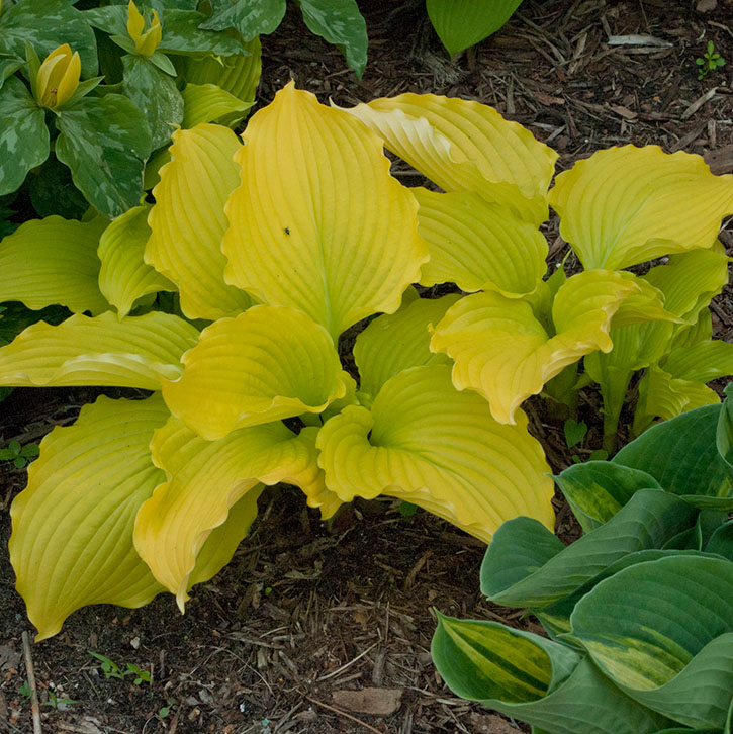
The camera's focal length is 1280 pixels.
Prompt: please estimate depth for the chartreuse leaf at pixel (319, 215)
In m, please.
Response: Close to 1.08 metres.

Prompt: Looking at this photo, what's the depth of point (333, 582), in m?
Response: 1.13 metres or so.

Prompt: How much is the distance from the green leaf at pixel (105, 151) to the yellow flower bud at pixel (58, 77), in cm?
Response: roughly 8 centimetres

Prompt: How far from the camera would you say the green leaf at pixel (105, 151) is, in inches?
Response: Around 44 inches.

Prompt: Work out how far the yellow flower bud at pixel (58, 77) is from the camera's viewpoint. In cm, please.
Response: Approximately 108 centimetres.

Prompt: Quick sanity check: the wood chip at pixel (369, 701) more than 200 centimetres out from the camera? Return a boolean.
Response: false

